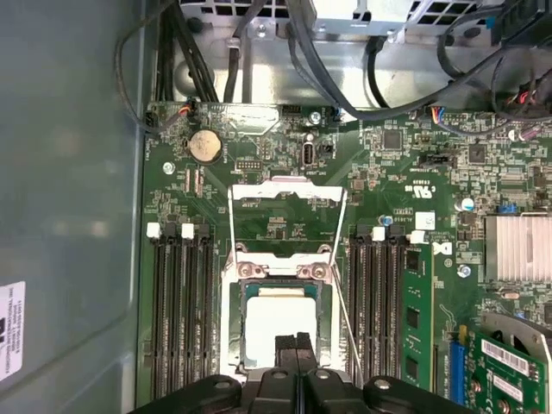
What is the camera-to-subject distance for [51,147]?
0.419 feet

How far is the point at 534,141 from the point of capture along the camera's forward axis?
230 mm

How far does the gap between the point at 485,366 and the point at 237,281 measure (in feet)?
0.50

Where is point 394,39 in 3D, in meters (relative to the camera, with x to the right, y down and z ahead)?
(0.086, -0.123, 0.243)

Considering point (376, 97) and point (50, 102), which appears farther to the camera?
point (376, 97)

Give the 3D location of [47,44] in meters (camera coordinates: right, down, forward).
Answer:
(-0.083, -0.061, 0.123)

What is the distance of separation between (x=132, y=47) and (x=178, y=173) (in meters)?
0.08

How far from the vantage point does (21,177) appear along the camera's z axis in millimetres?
112

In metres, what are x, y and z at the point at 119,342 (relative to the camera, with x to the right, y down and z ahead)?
(-0.088, 0.076, 0.194)

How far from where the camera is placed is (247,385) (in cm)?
10.5

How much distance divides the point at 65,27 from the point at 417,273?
0.21 meters

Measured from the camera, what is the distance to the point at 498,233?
0.709 feet

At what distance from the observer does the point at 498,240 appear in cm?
21.6

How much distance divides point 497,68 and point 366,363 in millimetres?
209

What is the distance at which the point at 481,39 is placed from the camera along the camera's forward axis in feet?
0.81

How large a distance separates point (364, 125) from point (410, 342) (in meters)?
0.14

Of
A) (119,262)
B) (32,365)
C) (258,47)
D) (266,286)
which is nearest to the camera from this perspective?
(32,365)

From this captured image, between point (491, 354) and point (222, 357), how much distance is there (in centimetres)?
15.5

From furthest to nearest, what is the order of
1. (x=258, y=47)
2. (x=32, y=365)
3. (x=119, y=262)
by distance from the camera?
(x=258, y=47)
(x=119, y=262)
(x=32, y=365)

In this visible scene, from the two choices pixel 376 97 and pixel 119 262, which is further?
pixel 376 97

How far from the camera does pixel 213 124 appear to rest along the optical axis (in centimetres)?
22.4

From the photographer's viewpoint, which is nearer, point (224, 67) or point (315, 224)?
point (315, 224)

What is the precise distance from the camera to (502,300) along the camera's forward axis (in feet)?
0.73
